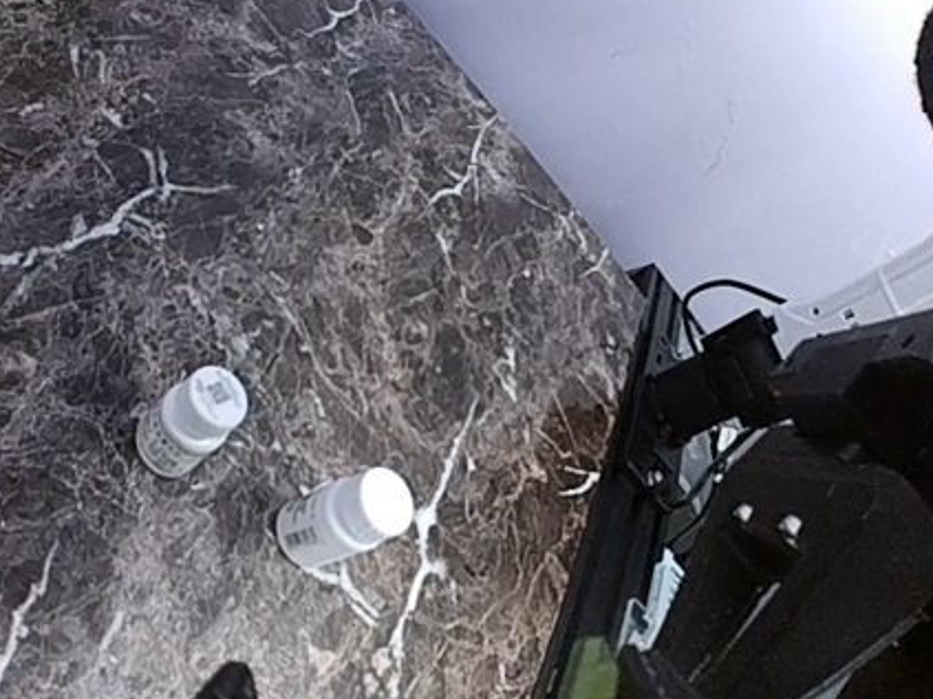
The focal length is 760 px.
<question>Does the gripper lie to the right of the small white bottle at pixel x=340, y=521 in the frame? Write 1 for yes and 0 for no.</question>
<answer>1</answer>
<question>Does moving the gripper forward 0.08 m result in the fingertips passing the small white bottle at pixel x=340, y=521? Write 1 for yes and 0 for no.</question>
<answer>0</answer>
